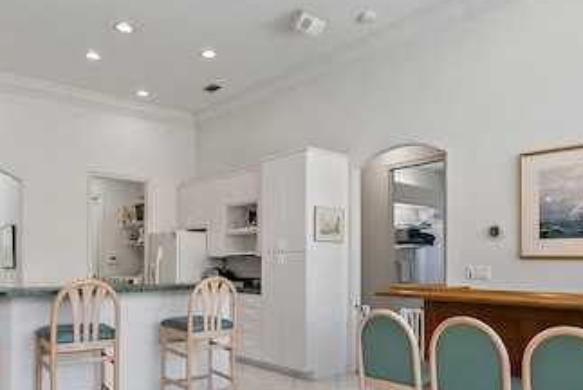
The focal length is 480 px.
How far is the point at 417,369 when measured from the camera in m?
2.23

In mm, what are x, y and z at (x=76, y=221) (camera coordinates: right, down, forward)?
(-2689, 368, 6090)

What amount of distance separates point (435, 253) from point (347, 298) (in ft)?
4.11

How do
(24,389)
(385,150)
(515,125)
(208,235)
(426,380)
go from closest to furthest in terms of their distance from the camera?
(426,380)
(24,389)
(515,125)
(385,150)
(208,235)

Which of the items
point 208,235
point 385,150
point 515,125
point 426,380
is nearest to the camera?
point 426,380

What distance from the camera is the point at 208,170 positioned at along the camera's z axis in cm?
703

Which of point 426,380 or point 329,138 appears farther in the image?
point 329,138

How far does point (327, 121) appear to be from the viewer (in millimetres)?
5311

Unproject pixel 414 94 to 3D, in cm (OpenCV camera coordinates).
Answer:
(112, -88, 449)

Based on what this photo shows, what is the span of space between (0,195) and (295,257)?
12.7 feet

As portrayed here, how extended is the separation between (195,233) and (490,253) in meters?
3.77

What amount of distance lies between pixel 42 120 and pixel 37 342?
12.4ft

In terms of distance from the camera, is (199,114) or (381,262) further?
(199,114)

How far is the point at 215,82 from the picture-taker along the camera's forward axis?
19.9 ft

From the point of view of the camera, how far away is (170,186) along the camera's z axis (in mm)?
7010

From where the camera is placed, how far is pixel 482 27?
4028 millimetres

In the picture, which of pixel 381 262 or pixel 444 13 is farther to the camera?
pixel 381 262

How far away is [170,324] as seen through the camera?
11.2 ft

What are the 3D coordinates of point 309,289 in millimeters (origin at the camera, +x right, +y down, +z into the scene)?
(181, 950, 4609)

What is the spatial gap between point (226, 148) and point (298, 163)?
2115 millimetres

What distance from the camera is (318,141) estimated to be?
5.39 m

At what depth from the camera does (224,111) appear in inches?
265

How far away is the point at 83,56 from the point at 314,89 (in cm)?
246
